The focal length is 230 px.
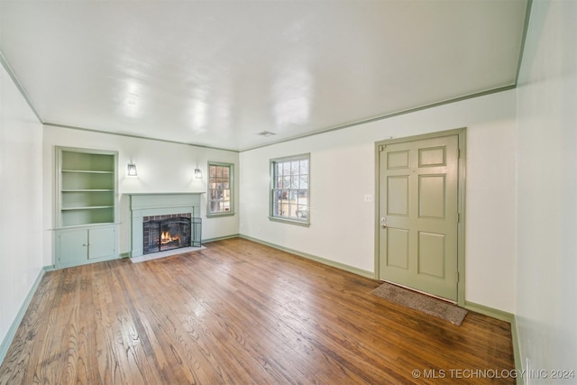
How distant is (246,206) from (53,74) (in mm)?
4572

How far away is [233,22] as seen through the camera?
1608 millimetres

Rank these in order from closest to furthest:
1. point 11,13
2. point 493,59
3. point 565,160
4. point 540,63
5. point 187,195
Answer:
point 565,160 < point 540,63 < point 11,13 < point 493,59 < point 187,195

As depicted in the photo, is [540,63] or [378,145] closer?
[540,63]

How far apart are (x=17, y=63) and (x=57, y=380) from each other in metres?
2.71

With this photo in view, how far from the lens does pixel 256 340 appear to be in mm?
2209

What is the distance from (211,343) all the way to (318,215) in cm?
289

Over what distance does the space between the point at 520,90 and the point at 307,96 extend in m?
1.99

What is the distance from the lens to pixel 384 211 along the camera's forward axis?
11.7ft

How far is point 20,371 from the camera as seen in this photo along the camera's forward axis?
182 cm

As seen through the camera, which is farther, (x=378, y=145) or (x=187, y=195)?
(x=187, y=195)

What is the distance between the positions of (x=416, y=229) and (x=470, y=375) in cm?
173

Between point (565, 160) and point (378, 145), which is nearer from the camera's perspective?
point (565, 160)

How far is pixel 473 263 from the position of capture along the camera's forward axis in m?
2.76

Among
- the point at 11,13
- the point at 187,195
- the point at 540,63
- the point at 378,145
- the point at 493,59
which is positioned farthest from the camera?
the point at 187,195

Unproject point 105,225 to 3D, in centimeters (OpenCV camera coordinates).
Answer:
(-355, 65, 455)

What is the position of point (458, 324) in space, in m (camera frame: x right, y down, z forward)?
(1.79, 1.39, 2.47)

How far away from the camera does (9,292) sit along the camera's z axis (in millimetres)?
2166

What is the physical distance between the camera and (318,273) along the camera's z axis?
3.93m

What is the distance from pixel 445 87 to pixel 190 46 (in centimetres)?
261

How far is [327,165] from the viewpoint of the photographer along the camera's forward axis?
14.4 ft

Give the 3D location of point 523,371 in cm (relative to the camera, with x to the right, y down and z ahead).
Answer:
(164, 125, 163)

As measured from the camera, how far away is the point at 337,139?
4.22 meters
